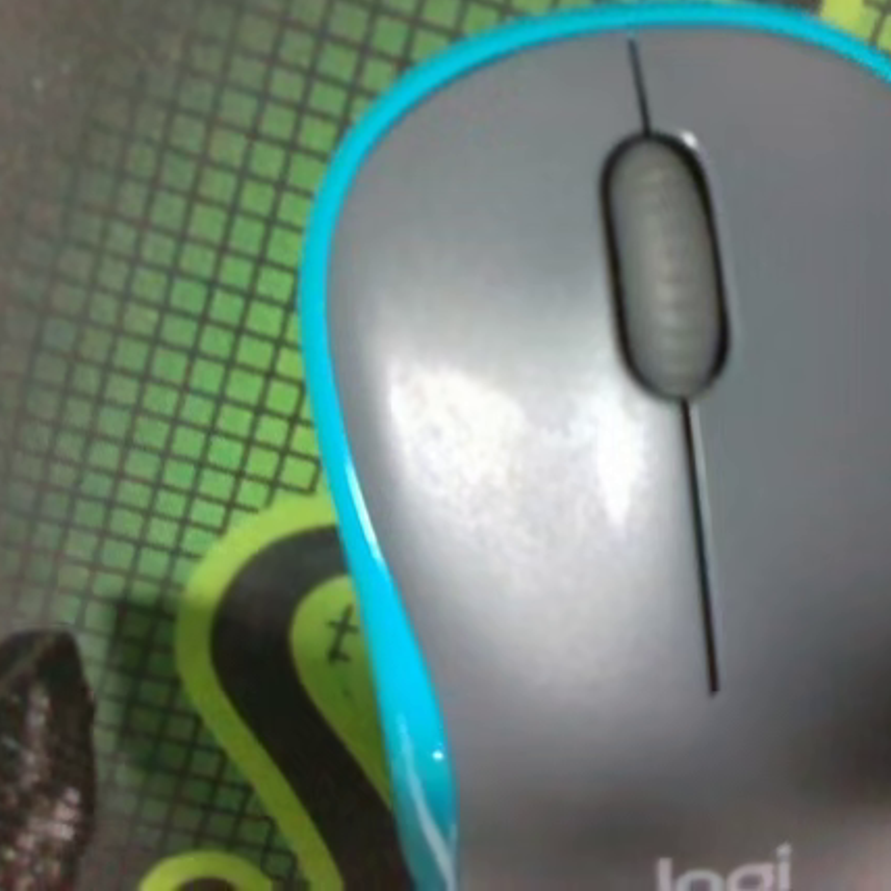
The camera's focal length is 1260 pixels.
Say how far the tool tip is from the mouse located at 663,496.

Measured from the fingertips, the mouse located at 663,496 is 3.3 cm away.

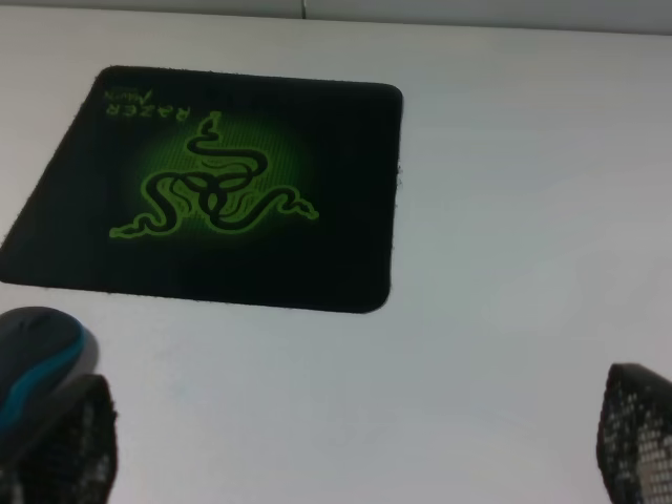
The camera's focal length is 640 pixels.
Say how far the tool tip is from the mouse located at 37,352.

Measured from the fingertips, the mouse located at 37,352 is 31.2 cm away.

